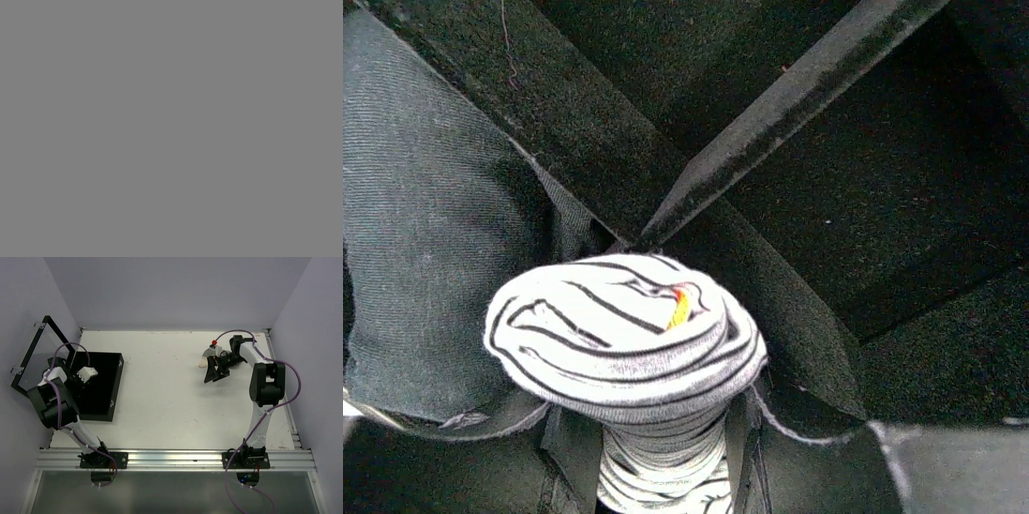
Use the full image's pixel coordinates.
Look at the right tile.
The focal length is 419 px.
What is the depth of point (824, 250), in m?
0.14
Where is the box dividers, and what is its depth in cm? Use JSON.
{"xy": [772, 119], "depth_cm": 7.1}
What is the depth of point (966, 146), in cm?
11.4
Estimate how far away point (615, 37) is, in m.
0.12
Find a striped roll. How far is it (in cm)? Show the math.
Position in the image: (624, 343)
Edges: (516, 383), (751, 383)
Apparent size = 751 - 516 = 235 px
Real size ≈ 4.0 cm
Distance = focal length * real size / apparent size = 419 * 4.0 / 235 = 7.1 cm
